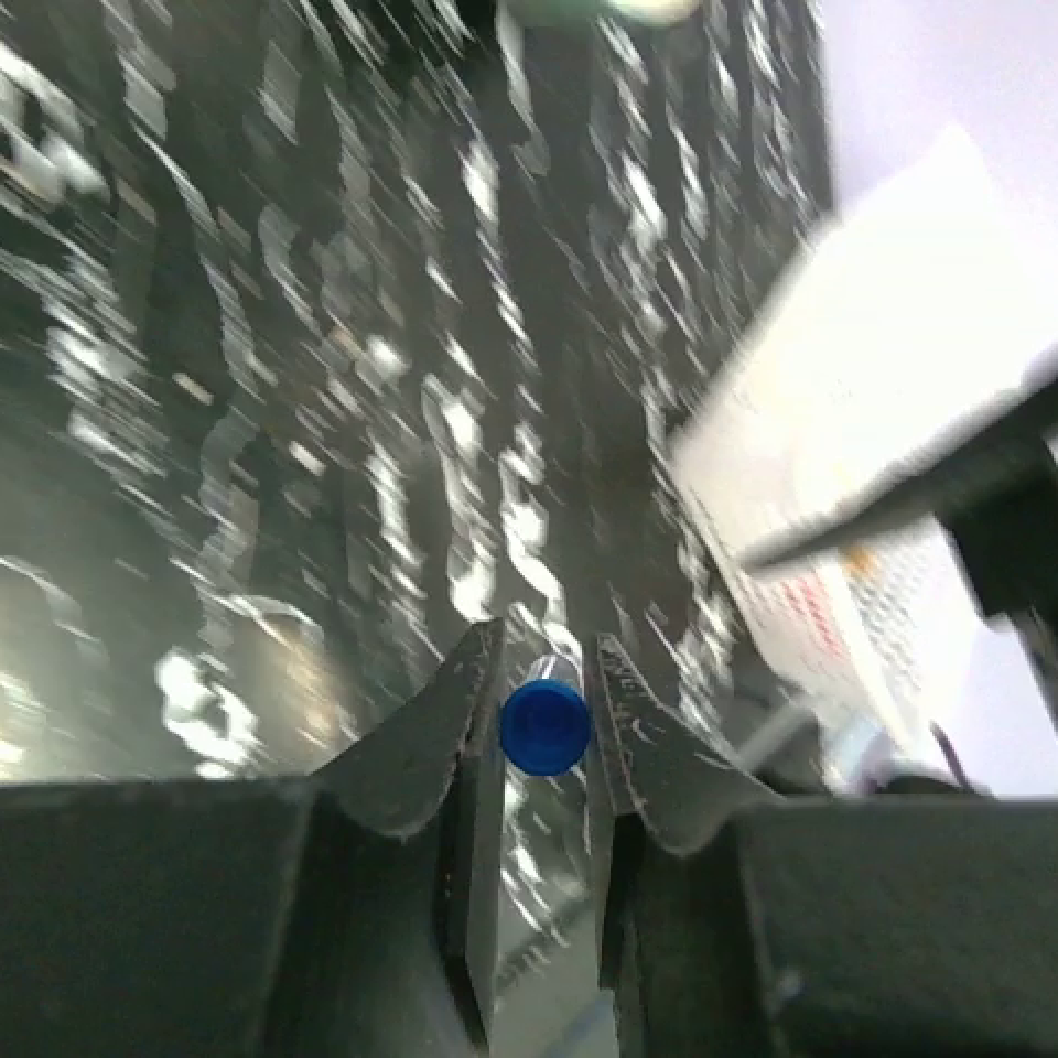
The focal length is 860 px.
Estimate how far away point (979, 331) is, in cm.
66.1
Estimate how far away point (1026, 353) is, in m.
0.676
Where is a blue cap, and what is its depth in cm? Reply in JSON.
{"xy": [543, 715], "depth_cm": 12.9}
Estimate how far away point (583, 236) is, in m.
0.439
